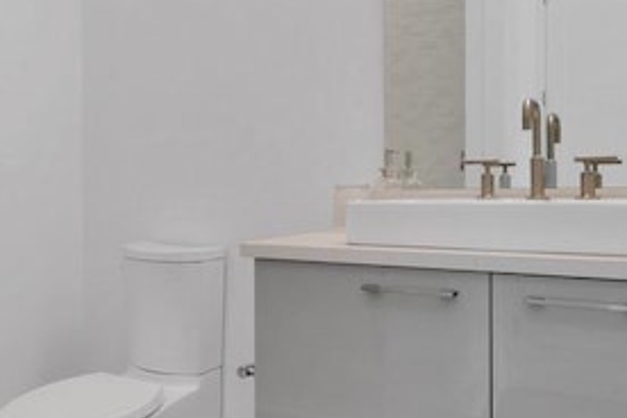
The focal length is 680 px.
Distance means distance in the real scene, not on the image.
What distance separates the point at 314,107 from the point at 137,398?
0.90 metres

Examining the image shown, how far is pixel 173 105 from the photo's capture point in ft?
6.75

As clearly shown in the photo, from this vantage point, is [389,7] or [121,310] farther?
[121,310]

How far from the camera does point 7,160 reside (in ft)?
6.43

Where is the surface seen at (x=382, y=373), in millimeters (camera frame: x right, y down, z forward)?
(120, 303, 1304)

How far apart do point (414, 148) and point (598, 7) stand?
521 mm

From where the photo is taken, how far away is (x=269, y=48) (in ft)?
6.33

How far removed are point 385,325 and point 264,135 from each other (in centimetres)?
82

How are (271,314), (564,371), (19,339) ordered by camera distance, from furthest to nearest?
(19,339)
(271,314)
(564,371)

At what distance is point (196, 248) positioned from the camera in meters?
1.98

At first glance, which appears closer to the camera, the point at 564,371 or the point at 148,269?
the point at 564,371

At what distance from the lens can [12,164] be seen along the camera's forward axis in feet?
6.48

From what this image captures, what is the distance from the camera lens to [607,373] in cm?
115

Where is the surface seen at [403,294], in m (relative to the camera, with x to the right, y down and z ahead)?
(0.16, 0.15, 1.28)

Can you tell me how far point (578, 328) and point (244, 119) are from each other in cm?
111

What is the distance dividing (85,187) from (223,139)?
574 mm

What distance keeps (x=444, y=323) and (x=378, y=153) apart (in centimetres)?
70

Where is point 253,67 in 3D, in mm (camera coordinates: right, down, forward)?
(-182, -415, 1949)

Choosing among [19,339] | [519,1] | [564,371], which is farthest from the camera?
[19,339]

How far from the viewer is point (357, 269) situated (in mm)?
1325

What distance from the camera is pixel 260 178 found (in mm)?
1949

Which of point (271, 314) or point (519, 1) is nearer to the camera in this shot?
point (271, 314)

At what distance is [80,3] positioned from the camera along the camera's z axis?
86.6 inches
